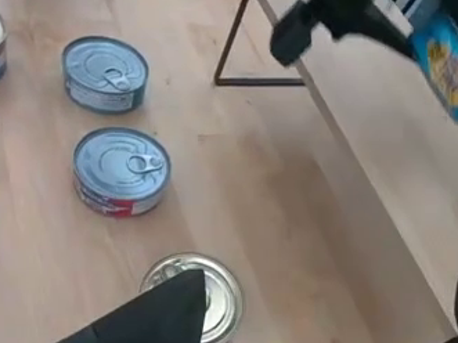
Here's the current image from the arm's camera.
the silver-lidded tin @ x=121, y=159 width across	3.2 inches
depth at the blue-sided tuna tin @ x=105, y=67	18.5 inches
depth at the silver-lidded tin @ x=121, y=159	16.5 inches
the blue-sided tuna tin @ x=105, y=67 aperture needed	3.2 inches
